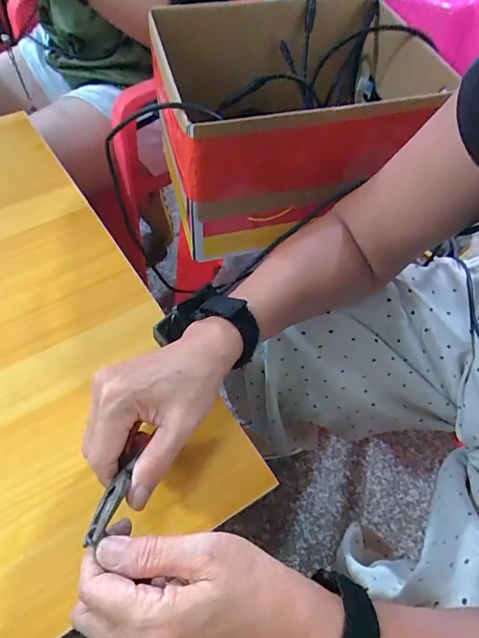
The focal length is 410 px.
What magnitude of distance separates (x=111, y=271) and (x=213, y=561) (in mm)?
313

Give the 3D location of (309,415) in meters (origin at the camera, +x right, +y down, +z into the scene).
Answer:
(0.099, 0.137, 0.578)

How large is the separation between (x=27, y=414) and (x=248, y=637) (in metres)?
0.246

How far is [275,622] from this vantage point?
0.215 m

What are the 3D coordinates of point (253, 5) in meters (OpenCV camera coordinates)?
(0.017, -0.381, 0.522)

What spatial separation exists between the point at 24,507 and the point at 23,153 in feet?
1.454

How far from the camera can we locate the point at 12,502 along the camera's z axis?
311 mm

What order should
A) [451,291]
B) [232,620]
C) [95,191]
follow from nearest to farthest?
[232,620], [451,291], [95,191]

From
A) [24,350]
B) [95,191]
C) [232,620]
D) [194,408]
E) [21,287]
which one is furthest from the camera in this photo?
[95,191]

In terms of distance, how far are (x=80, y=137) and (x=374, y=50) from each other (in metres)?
0.470

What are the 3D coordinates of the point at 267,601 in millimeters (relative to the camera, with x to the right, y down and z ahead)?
(15, 152, 215)

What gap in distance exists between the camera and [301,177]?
1.463ft

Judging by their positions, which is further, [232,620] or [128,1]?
[128,1]

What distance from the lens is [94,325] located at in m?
0.404

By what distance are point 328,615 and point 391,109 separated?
0.415 meters

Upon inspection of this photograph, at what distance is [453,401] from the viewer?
1.617ft

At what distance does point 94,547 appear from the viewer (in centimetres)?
22.0

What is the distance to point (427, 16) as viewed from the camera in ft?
3.686

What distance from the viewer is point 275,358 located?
497 millimetres

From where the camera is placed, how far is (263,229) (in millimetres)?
490

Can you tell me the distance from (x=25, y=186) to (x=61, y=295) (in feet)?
0.680

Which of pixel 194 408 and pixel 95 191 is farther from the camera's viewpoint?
pixel 95 191

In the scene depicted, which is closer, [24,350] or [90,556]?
[90,556]
